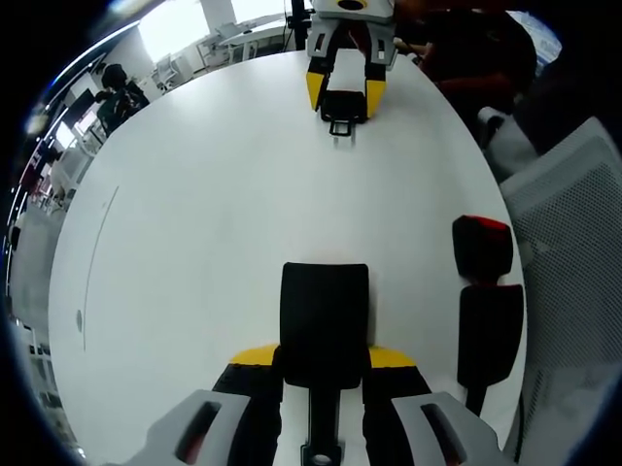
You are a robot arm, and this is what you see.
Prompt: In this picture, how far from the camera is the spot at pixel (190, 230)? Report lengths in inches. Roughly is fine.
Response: That's 7 inches.

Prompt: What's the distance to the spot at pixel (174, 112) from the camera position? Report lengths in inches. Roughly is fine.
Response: The spot at pixel (174, 112) sits about 11 inches away.

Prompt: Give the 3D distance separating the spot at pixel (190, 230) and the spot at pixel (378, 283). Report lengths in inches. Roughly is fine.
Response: About 7 inches apart.

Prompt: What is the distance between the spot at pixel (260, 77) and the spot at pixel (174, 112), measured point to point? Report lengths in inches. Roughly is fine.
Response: Looks like 8 inches.

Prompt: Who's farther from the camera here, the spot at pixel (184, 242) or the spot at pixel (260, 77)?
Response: It's the spot at pixel (260, 77).

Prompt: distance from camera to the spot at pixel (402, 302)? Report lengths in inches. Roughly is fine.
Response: 5 inches.

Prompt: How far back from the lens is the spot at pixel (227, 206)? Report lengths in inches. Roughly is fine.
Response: Maybe 7 inches.

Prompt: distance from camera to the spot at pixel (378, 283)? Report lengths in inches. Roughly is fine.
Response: 6 inches, roughly.

